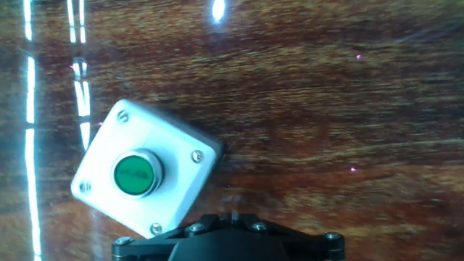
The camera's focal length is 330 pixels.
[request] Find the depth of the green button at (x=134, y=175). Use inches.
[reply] 7.7
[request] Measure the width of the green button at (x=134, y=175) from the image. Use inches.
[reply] 0.9
